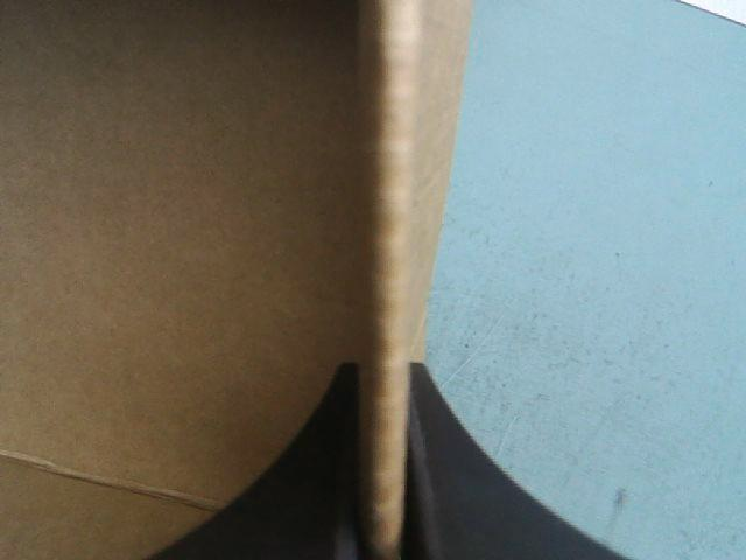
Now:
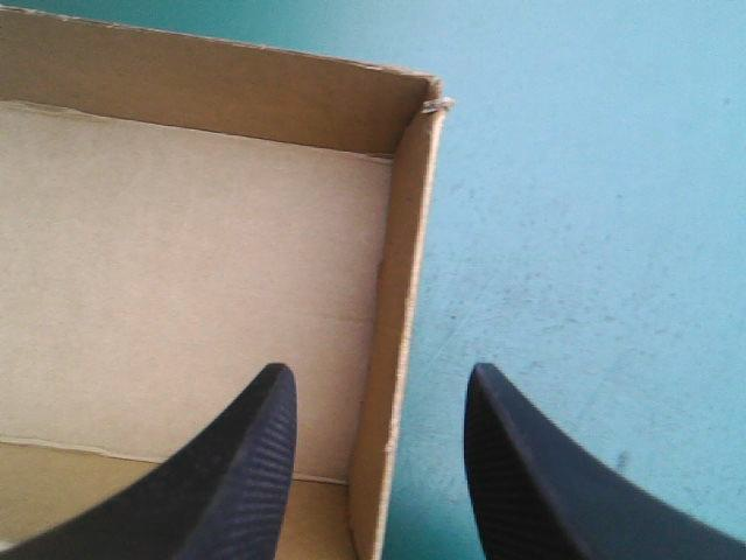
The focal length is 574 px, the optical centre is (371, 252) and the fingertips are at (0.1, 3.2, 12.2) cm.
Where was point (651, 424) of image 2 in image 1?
[647, 464]
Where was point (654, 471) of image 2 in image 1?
[651, 511]
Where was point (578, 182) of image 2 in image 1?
[581, 239]
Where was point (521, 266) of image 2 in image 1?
[529, 307]
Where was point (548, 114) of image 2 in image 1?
[556, 180]
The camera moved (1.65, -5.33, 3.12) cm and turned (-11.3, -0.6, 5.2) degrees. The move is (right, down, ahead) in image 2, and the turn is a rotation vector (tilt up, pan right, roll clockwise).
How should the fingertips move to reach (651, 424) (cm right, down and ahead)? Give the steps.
In image 1: (647, 464)
Lens distortion: small
With the camera's turn undone = (647, 464) rotated by (11.3, 0.6, -5.2) degrees = (654, 319)
Shift in y = 319 − 424 = -105 px
Pixels from centre = 319 − 252 = 67 px
Depth = (focal length × move down − pixels from centre × move ahead) / shift = (574 × (-5.33) − 67 × 3.12) / (-105) = (-3059.42 − 209.04) / (-105) = -3268.46 / (-105) = 31.1 cm
Right of the camera ≈ 14.9 cm
Down from the camera ≈ 9.2 cm
From the fingertips = (right, down, depth) − fingertips = (14.9, 9.2, 31.1) − (0.1, 3.2, 12.2) = (14.8, 6.0, 18.9) cm
Between the fingers? no
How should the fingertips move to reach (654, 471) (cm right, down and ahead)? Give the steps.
In image 1: (651, 511)
Lens distortion: small
With the camera's turn undone = (651, 511) rotated by (11.3, 0.6, -5.2) degrees = (657, 361)
Shift in y = 361 − 471 = -110 px
Pixels from centre = 361 − 252 = 109 px
Depth = (focal length × move down − pixels from centre × move ahead) / shift = (574 × (-5.33) − 109 × 3.12) / (-110) = (-3059.42 − 340.08) / (-110) = -3399.5 / (-110) = 30.9 cm
Right of the camera ≈ 15.0 cm
Down from the camera ≈ 11.6 cm
From the fingertips = (right, down, depth) − fingertips = (15.0, 11.6, 30.9) − (0.1, 3.2, 12.2) = (14.9, 8.4, 18.7) cm
Between the fingers? no
